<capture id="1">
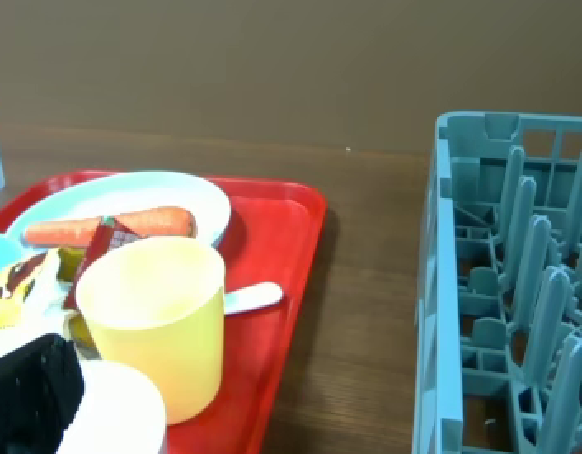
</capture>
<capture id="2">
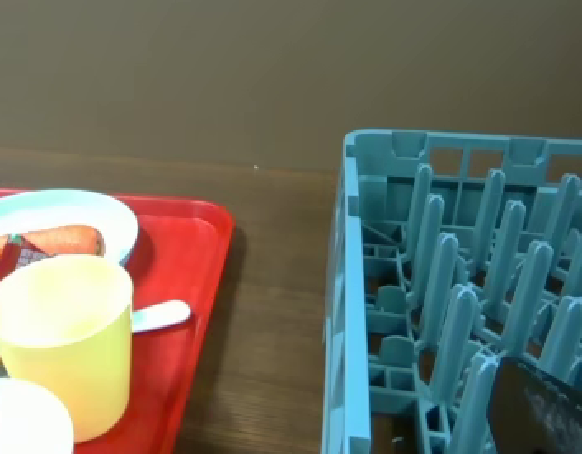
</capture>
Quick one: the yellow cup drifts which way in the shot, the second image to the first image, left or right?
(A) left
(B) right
(B) right
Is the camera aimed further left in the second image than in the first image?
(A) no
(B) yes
(A) no
